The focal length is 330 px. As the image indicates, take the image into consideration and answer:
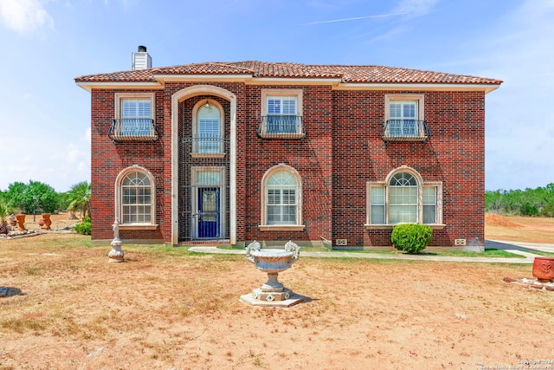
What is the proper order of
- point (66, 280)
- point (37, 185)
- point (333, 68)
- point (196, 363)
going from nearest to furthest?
point (196, 363), point (66, 280), point (333, 68), point (37, 185)

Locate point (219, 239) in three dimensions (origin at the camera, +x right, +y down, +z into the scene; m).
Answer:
(-2.40, 2.27, 13.77)

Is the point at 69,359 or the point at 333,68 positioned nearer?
the point at 69,359

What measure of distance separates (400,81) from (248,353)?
12.2m

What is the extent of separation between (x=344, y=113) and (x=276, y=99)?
285 cm

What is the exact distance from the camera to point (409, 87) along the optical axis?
44.3 ft

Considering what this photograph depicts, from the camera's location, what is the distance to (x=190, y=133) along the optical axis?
13.7m

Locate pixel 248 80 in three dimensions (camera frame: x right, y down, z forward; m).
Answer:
(-1.14, -4.12, 12.98)

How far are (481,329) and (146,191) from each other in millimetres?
12311

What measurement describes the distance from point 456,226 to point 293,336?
11367 mm

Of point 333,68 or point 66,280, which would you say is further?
point 333,68

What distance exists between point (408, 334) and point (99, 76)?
1431 centimetres

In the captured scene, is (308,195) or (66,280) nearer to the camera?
(66,280)

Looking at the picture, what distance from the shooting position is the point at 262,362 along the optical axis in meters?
4.20

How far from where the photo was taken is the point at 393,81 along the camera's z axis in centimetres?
1331

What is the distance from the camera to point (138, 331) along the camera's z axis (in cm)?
512

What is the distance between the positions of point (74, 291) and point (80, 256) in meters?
4.70

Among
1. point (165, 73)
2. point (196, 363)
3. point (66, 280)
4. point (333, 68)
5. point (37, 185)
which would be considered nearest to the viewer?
point (196, 363)

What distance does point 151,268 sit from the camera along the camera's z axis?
9.60 metres

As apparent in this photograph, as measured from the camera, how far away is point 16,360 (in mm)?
4211

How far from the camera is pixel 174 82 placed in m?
12.9

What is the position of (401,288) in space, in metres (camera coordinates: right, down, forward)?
(2.93, 2.45, 7.79)

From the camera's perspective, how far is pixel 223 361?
4.21 meters
